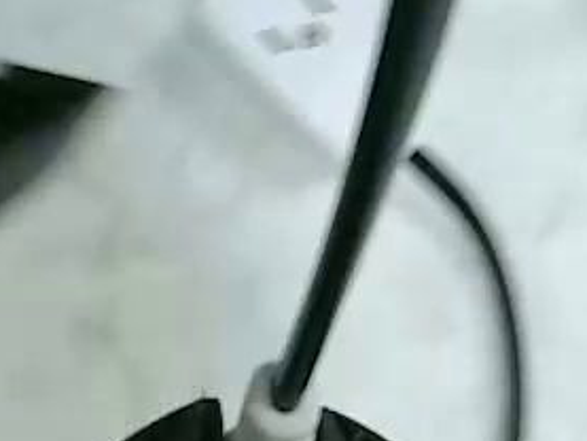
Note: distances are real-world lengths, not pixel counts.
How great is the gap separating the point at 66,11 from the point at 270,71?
2.31 inches

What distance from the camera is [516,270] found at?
8.41 inches

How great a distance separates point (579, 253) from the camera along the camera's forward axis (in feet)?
0.699

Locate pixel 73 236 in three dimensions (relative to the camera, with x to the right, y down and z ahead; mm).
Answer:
(-53, 4, 230)

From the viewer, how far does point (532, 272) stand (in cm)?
21.3

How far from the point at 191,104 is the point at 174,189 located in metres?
0.023

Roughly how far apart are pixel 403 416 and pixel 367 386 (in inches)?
0.40

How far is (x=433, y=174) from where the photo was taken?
0.221 meters

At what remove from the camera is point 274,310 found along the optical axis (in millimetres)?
218

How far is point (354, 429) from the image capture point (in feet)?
0.429

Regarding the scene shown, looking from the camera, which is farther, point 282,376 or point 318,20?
point 318,20

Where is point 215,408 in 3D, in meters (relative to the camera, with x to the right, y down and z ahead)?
(-0.011, 0.027, 0.135)

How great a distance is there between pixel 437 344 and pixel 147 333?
0.216ft

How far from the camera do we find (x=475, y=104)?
0.230 metres

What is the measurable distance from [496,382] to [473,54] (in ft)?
0.263

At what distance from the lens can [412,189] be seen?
223 millimetres

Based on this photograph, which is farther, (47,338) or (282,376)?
(47,338)

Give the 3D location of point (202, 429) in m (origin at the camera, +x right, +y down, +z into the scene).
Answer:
(-0.012, 0.028, 0.127)

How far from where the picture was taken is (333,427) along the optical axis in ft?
0.432
